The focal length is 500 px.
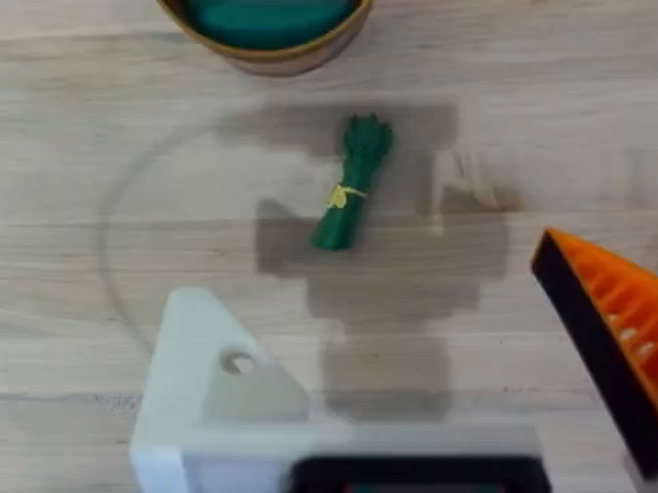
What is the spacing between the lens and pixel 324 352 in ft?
1.28

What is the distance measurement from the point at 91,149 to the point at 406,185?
252mm

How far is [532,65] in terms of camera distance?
0.39m

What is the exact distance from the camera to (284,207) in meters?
0.39

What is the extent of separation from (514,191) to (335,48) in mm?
171

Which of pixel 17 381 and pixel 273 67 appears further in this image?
pixel 17 381

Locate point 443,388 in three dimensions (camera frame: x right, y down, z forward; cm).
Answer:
(8.8, 11.0, 39.1)

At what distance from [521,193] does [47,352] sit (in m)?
0.39

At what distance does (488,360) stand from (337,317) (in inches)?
4.74

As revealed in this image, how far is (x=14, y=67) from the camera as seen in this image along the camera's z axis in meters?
0.40

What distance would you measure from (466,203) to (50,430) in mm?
376

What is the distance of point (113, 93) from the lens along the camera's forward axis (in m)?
0.39

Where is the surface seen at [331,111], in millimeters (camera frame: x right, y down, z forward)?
(1, -105, 388)

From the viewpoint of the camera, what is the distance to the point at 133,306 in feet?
1.27

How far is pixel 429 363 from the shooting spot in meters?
0.39

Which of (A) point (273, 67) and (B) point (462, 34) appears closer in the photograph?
(A) point (273, 67)

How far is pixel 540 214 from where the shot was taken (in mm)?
389

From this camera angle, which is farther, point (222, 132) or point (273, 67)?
point (222, 132)

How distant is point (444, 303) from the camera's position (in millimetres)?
390

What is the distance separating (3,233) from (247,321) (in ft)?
0.70

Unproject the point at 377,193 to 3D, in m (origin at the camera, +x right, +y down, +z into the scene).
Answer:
(0.037, -0.041, 0.389)
